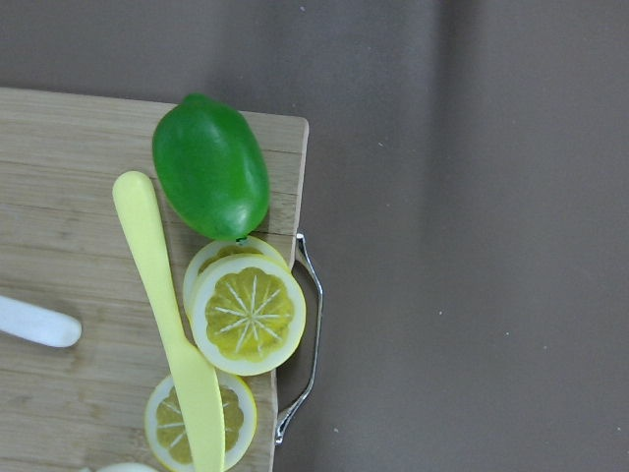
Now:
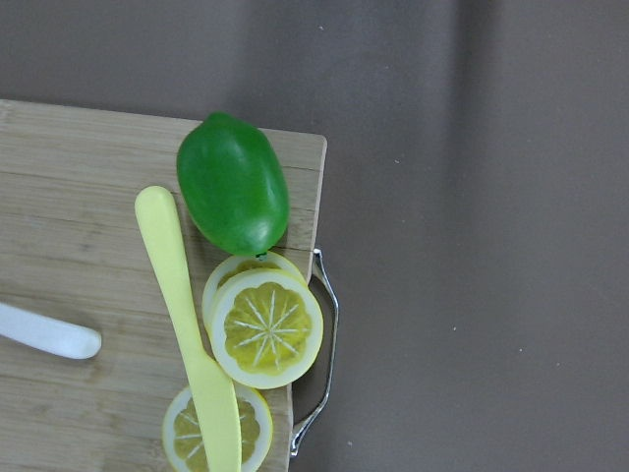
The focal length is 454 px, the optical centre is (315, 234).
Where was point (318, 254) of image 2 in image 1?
[301, 239]
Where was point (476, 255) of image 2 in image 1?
[461, 238]
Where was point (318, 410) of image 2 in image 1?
[303, 397]
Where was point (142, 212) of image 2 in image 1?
[120, 198]
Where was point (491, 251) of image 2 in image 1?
[477, 234]
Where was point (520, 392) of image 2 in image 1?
[507, 376]
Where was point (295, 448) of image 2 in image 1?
[280, 436]
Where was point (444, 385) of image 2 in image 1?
[431, 370]
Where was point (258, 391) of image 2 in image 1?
[242, 378]
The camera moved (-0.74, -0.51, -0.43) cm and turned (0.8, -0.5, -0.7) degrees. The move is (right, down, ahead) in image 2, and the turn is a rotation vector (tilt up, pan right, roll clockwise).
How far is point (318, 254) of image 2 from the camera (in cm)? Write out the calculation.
In image 1: (301, 239)
Lens distortion: small
With the camera's turn undone = (301, 239) rotated by (-0.8, 0.5, 0.7) degrees = (305, 245)
Disparity in x = 305 - 318 = -13 px
Pixels from centre = 305 - 315 = -10 px
Depth = (focal length * move right - pixels from centre * move ahead) / disparity = (454 * (-0.74) - (-10) * (-0.43)) / (-13) = (-335.96 - 4.3) / (-13) = -340.26 / (-13) = 26.2 cm
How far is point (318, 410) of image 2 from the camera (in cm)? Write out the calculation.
In image 1: (303, 397)
Lens distortion: small
With the camera's turn undone = (303, 397) rotated by (-0.8, 0.5, 0.7) degrees = (305, 404)
Disparity in x = 305 - 318 = -13 px
Pixels from centre = 305 - 315 = -10 px
Depth = (focal length * move right - pixels from centre * move ahead) / disparity = (454 * (-0.74) - (-10) * (-0.43)) / (-13) = (-335.96 - 4.3) / (-13) = -340.26 / (-13) = 26.2 cm
